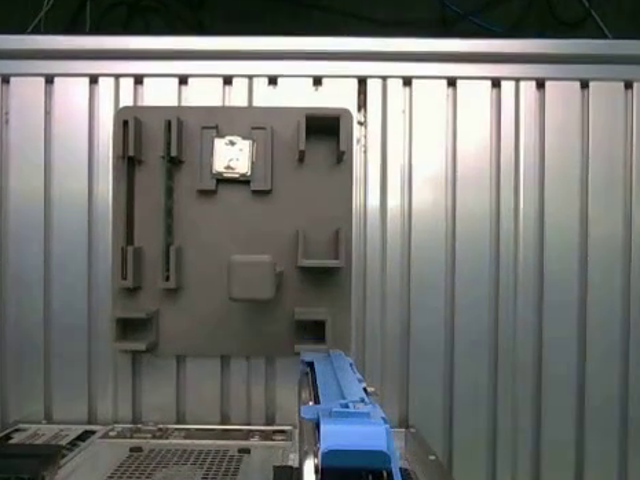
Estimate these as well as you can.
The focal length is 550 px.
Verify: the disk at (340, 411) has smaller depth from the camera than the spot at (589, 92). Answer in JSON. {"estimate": true}
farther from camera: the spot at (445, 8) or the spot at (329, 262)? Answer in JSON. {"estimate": "spot at (445, 8)"}
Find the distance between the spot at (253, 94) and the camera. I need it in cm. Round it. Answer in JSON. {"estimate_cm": 49}
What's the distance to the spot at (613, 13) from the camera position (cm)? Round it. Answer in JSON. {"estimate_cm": 139}
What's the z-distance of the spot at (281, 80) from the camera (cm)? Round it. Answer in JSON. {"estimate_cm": 50}
